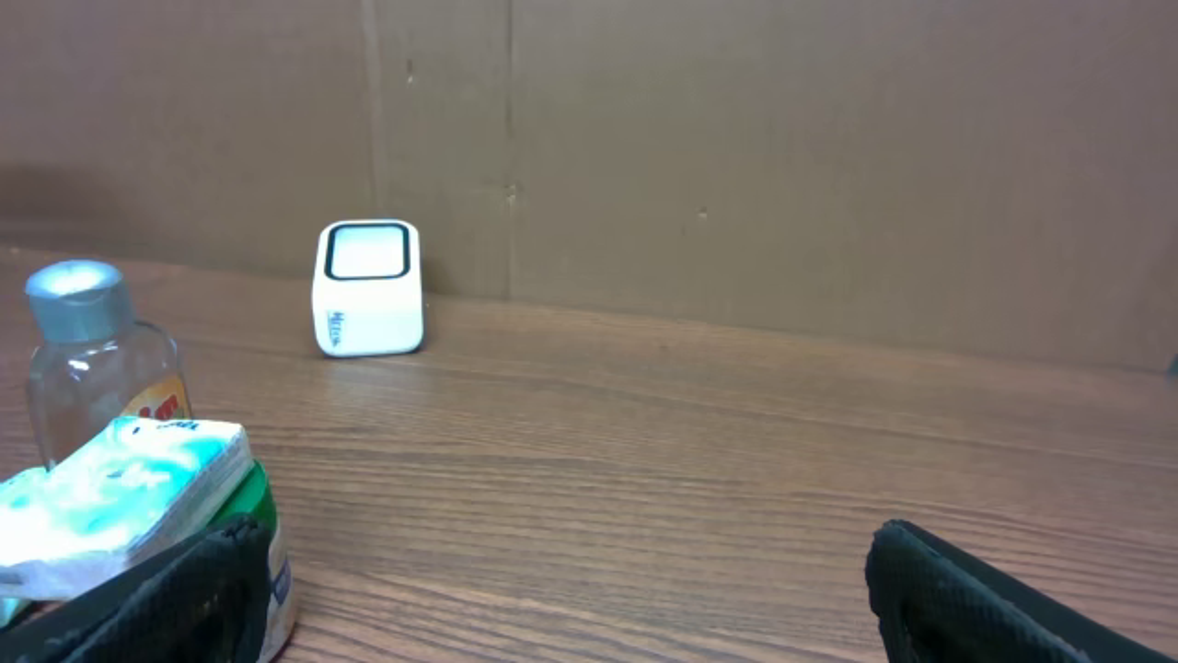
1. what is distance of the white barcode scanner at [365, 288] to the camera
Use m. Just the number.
0.507
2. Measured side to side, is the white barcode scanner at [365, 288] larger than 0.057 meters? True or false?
True
